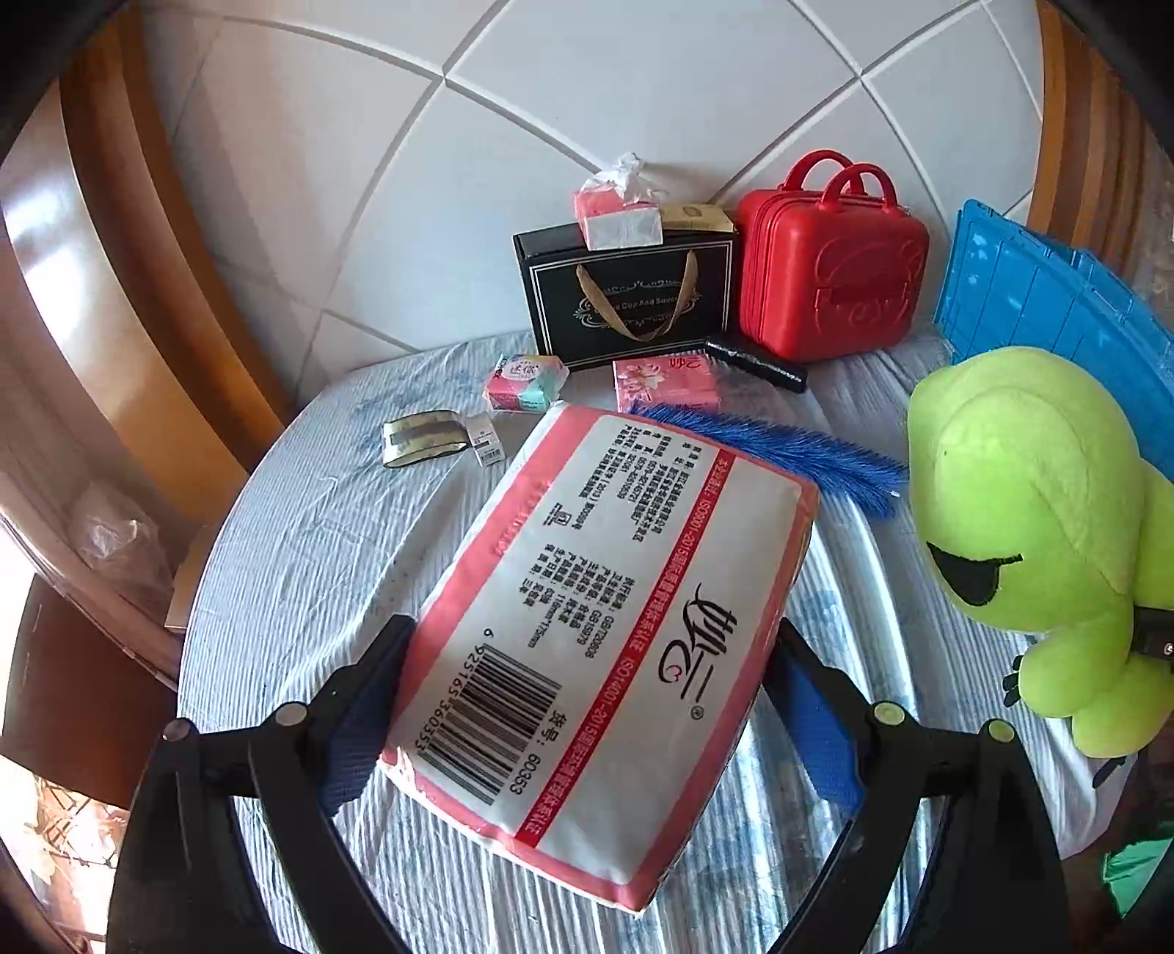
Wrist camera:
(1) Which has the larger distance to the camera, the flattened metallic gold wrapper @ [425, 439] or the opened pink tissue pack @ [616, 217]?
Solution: flattened metallic gold wrapper
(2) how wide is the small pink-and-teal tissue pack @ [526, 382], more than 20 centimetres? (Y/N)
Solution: N
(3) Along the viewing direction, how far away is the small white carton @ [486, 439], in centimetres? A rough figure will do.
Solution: 51
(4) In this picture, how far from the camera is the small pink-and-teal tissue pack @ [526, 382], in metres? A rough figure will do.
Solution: 0.54
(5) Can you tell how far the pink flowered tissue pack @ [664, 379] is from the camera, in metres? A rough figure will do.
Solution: 0.50
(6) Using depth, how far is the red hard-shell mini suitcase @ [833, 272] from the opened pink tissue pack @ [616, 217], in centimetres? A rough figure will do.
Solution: 27
